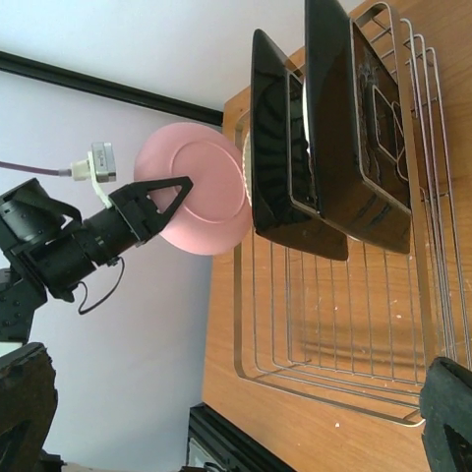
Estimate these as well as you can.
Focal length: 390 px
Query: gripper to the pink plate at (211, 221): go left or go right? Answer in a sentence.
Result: Horizontally, the pink plate at (211, 221) is offset from the gripper to the left.
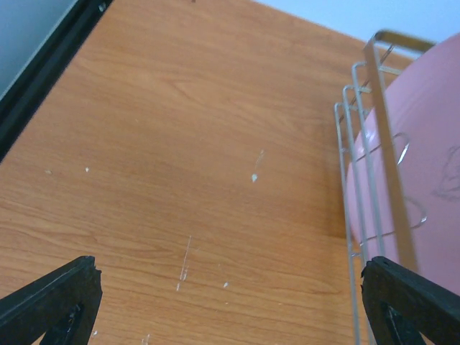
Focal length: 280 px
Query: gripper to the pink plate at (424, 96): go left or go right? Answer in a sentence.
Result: Horizontally, the pink plate at (424, 96) is offset from the gripper to the right.
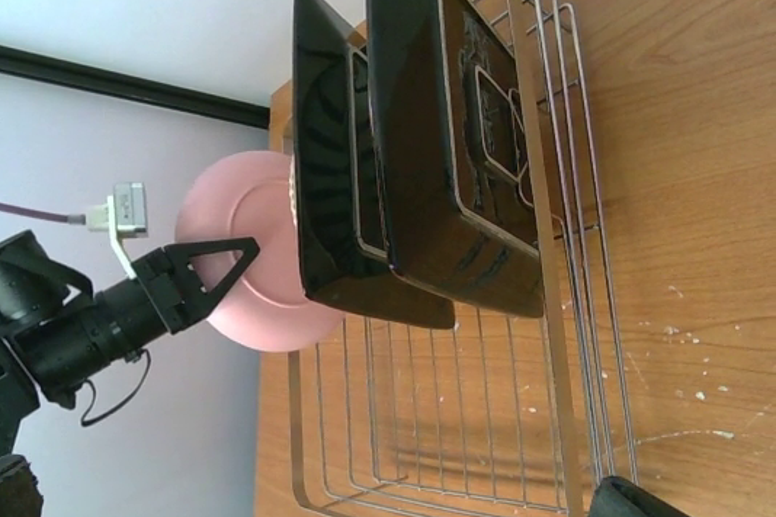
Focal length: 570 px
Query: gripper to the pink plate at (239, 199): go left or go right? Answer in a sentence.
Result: Horizontally, the pink plate at (239, 199) is offset from the gripper to the left.
